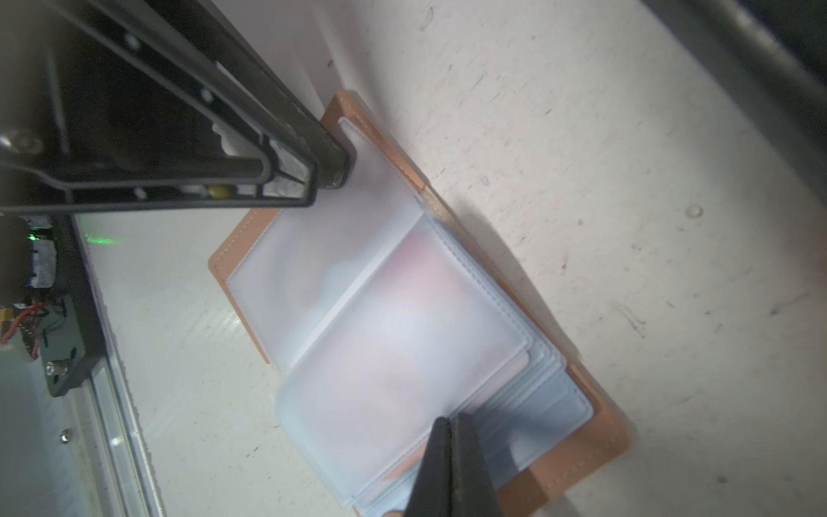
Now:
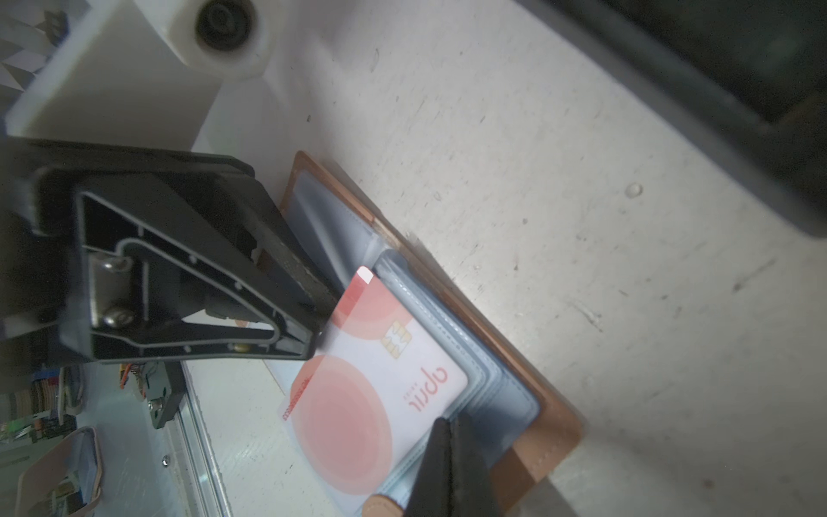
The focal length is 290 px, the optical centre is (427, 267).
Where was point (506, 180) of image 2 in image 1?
[566, 178]
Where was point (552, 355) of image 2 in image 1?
[590, 356]
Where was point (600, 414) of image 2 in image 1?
[631, 416]
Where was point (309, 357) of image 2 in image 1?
moved
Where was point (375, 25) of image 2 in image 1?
out of view
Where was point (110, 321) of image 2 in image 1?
moved
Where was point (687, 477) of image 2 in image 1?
[704, 476]
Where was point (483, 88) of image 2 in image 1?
[553, 79]
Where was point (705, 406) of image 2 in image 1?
[729, 414]
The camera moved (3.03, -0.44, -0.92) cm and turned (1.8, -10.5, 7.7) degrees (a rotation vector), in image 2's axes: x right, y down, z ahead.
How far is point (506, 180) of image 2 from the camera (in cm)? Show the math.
Same point in image 1: (566, 178)
Lens distortion: small
Without the rotation = (566, 178) rotated by (-1.8, 10.5, -7.7) degrees = (622, 155)
Shift in x = 622 - 506 = 116 px
Pixels from centre = 622 - 427 = 195 px
Depth = (focal length · move right - pixels from centre · move ahead) / shift = (290 · 3.03 - 195 · (-0.92)) / 116 = (878.7 - (-179.4)) / 116 = 1058.1 / 116 = 9.1 cm
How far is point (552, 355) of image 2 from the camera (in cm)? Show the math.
Same point in image 1: (590, 356)
Lens distortion: small
Without the rotation = (590, 356) rotated by (-1.8, 10.5, -7.7) degrees = (685, 349)
Shift in x = 685 - 552 = 133 px
Pixels from centre = 685 - 427 = 258 px
Depth = (focal length · move right - pixels from centre · move ahead) / shift = (290 · 3.03 - 258 · (-0.92)) / 133 = (878.7 - (-237.36)) / 133 = 1116.06 / 133 = 8.4 cm
